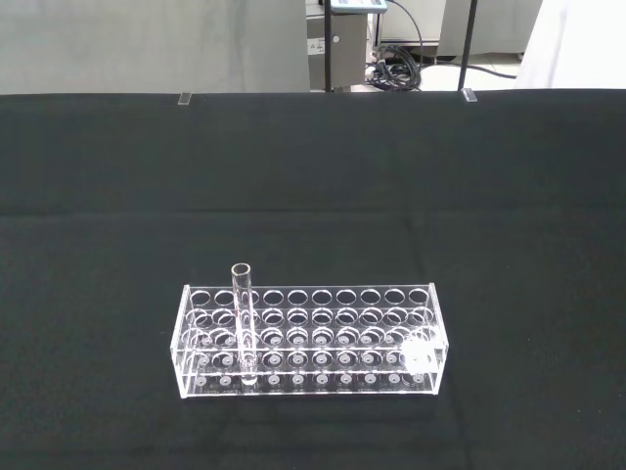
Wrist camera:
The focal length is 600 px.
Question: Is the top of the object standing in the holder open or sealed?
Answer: The top of the object is open.

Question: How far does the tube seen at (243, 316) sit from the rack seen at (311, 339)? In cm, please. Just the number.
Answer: 8.1

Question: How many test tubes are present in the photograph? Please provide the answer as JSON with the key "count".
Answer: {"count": 1}

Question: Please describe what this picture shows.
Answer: The picture shows a transparent rack with rows of round holes holding a clear test tube on a black cloth-covered surface, with grey panels and coiled dark cables in the background.

